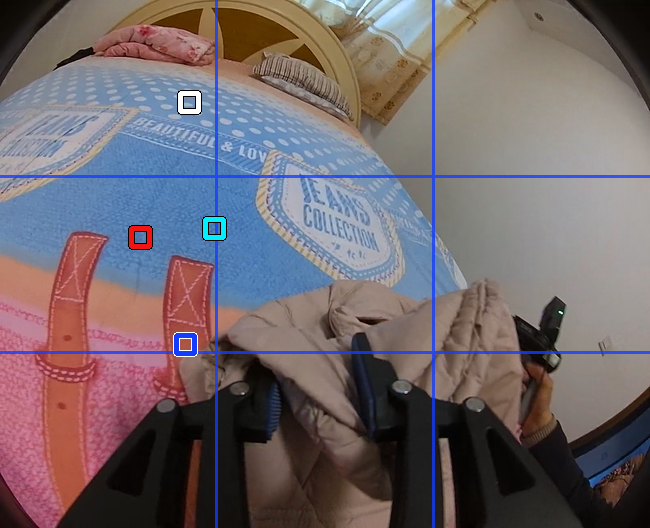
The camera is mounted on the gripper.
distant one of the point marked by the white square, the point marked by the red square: The point marked by the white square
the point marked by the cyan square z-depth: 0.27 m
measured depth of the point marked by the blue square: 0.18 m
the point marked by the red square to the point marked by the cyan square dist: 0.09 m
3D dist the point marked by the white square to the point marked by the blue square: 0.57 m
